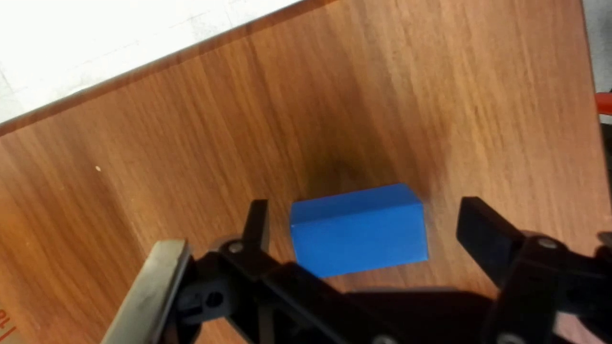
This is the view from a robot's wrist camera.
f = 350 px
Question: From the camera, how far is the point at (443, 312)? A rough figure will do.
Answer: I'd estimate 0.09 m.

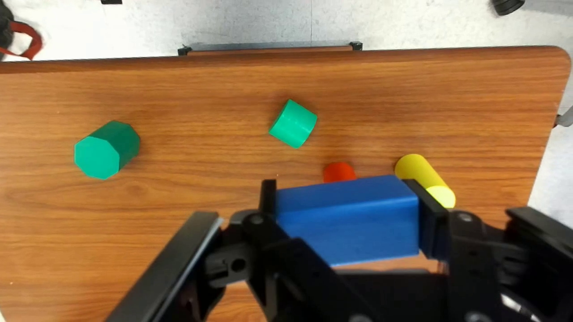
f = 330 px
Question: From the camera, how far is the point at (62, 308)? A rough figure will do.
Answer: I'd estimate 0.40 m.

